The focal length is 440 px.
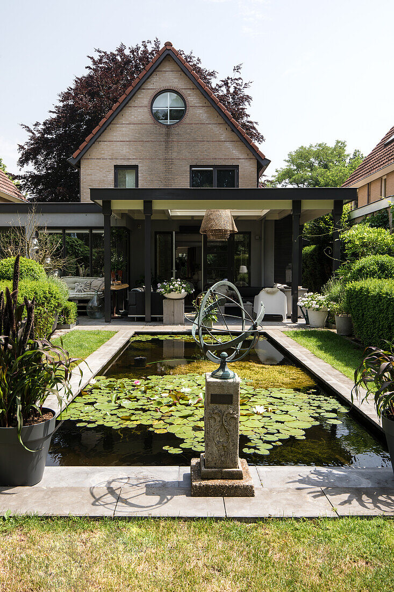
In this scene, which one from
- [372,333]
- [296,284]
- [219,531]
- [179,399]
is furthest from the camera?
[296,284]

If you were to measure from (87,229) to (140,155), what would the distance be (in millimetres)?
3774

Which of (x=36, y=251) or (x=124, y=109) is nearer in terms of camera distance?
(x=36, y=251)

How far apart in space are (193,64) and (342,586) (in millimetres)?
25330

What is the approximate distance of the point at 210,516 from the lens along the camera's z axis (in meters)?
2.71

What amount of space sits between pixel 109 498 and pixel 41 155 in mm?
24282

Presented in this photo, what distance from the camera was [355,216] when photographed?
1675 centimetres

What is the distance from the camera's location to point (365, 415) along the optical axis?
4.61m

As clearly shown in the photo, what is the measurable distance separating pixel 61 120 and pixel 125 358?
19.5m

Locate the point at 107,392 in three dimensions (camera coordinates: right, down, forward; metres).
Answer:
(-1.13, 1.22, 5.60)

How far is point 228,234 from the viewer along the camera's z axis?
39.1ft

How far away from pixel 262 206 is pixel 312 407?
7701 mm

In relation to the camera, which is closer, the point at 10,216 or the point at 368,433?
the point at 368,433

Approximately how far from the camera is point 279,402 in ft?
17.2

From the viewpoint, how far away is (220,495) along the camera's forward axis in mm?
2980

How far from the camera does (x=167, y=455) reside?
12.6ft

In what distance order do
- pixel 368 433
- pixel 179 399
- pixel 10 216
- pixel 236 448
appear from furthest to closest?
pixel 10 216, pixel 179 399, pixel 368 433, pixel 236 448

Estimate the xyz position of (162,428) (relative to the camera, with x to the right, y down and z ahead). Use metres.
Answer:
(-0.34, 1.32, 4.43)

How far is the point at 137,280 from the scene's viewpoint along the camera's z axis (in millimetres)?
15961

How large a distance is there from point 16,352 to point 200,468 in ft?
5.08

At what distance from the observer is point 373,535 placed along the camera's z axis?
2.53 metres

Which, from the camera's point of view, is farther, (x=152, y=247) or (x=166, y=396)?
(x=152, y=247)

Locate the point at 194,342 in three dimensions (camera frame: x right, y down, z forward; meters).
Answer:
(-0.06, 0.98, 9.48)
